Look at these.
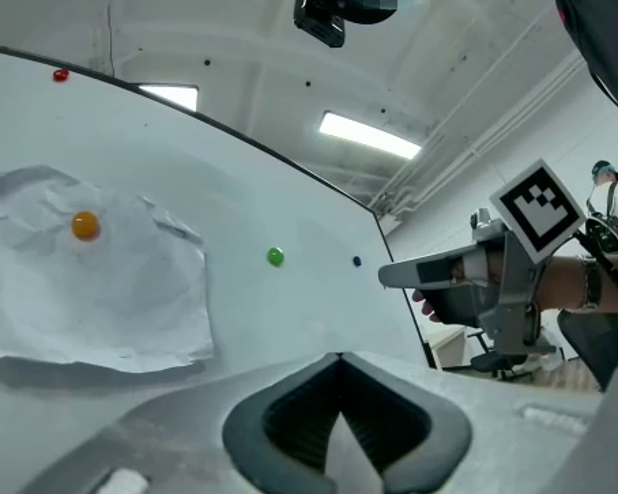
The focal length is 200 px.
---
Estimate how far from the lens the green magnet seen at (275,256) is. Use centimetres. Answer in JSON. {"answer_cm": 34.4}
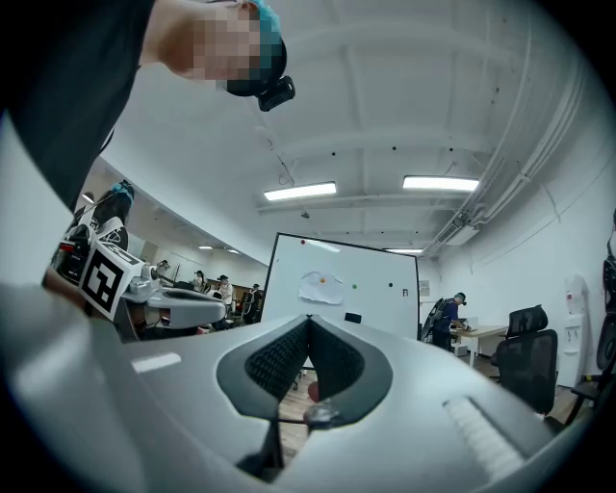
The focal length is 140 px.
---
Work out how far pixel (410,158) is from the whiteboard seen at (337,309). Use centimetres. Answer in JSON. {"answer_cm": 285.4}
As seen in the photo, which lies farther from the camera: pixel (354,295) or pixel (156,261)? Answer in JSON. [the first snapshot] {"answer": "pixel (354,295)"}
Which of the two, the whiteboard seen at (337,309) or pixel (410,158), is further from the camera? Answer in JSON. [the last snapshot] {"answer": "pixel (410,158)"}
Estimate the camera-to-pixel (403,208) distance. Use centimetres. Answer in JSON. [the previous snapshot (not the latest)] {"answer_cm": 318.0}
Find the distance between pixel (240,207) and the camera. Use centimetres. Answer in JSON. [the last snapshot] {"answer_cm": 399.0}
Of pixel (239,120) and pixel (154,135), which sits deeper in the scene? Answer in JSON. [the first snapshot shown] {"answer": "pixel (239,120)"}
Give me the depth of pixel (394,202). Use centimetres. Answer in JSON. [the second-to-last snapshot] {"answer_cm": 327.8}
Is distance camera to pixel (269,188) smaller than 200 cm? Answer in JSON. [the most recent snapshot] {"answer": false}
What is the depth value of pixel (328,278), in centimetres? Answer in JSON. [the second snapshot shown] {"answer_cm": 98.4}
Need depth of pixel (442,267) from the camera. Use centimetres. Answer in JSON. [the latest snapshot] {"answer_cm": 416.8}
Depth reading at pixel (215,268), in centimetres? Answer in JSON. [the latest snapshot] {"answer_cm": 479.2}
